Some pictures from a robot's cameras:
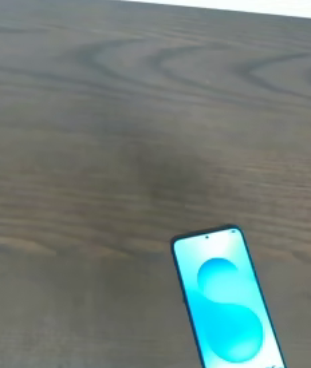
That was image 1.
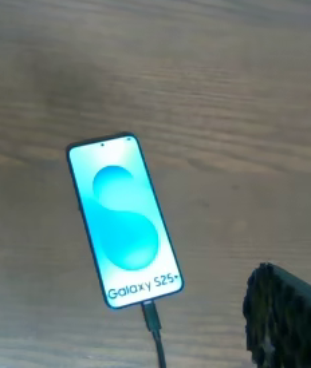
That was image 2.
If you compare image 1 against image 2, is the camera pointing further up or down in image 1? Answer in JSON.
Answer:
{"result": "up"}
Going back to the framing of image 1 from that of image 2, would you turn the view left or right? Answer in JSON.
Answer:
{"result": "left"}
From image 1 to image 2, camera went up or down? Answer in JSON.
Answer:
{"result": "down"}
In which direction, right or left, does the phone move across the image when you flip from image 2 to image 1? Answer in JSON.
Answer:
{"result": "right"}
